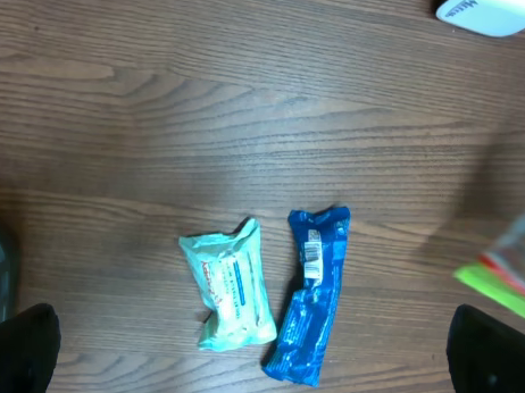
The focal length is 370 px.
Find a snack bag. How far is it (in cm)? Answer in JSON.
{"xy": [222, 254], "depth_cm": 34.1}
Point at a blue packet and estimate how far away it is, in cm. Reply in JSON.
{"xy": [318, 228], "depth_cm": 36.5}
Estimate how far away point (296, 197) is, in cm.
38.0
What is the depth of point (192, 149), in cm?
35.9
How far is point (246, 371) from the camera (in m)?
0.40
